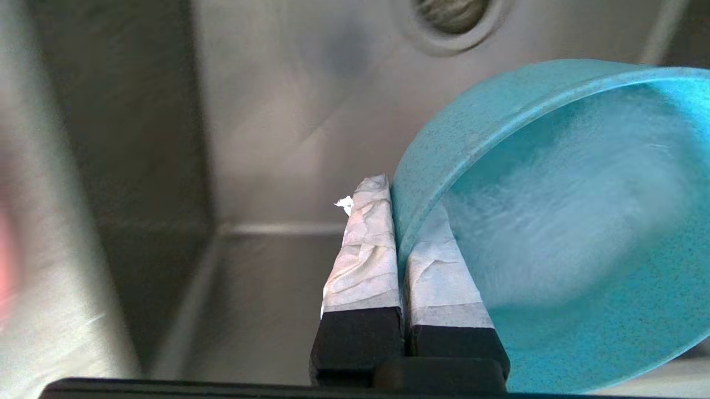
If I drew a straight line from the spot at <6, 107> to the teal bowl seen at <560, 221>, how long would it be?
about 234 millimeters
If I drew a straight line from the spot at <666, 149> to the spot at <436, 167>, how long would it be?
about 110 millimeters
If I drew a straight line from the spot at <667, 332> to the spot at <559, 298>, how long would it be?
about 41 millimeters
If I drew a straight line from the spot at <64, 185> to the spot at <692, 200>, how long would it be?
about 267 millimeters
Find the depth of the teal bowl seen at <560, 221>.
about 171 millimeters
How much deeper does the spot at <692, 200> sit in the image than the spot at <436, 167>?
about 45 millimeters
How far away from the viewer does the spot at <64, 185> sit?
about 155 millimeters
